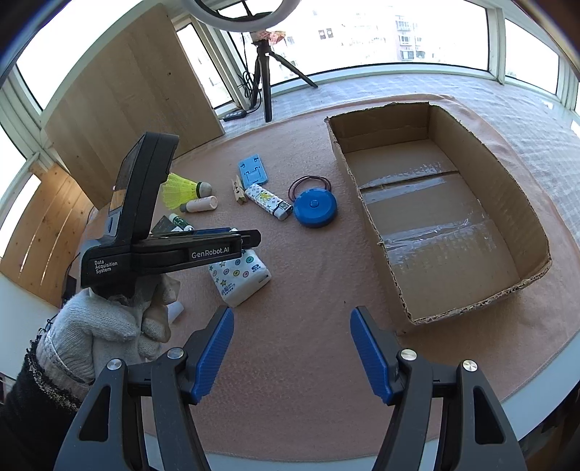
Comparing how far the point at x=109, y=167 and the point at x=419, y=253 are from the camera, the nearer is the point at x=419, y=253.
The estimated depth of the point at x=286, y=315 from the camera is 21.1 cm.
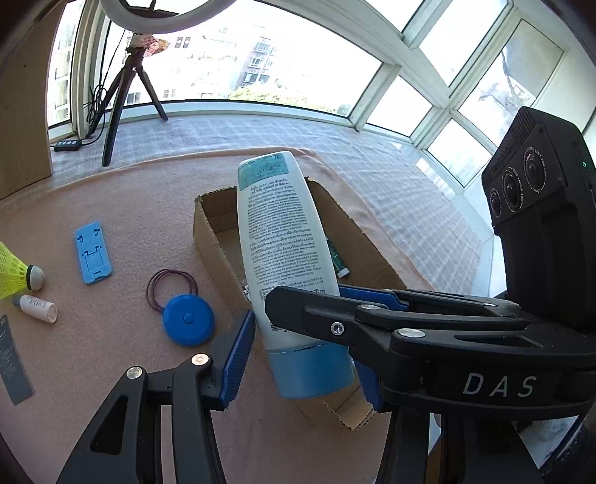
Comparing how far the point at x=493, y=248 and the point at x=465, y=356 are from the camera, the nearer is the point at x=465, y=356.
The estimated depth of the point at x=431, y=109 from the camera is 109.3 cm.
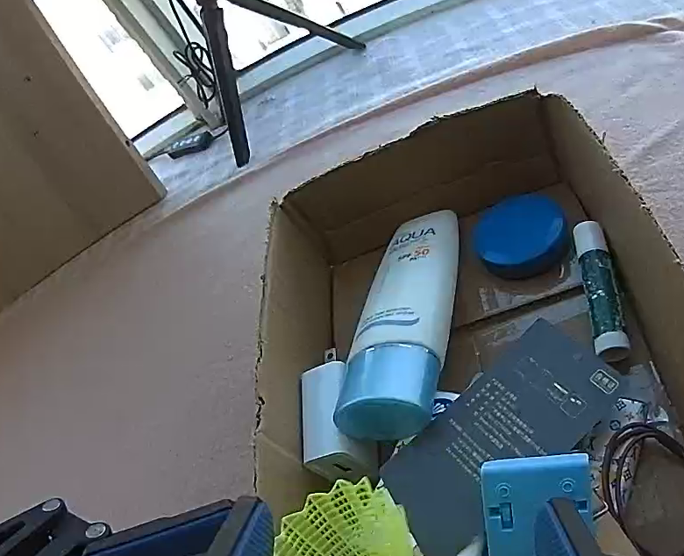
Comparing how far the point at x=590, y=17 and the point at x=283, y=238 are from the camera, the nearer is the point at x=283, y=238.
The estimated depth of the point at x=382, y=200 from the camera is 31.3 cm.
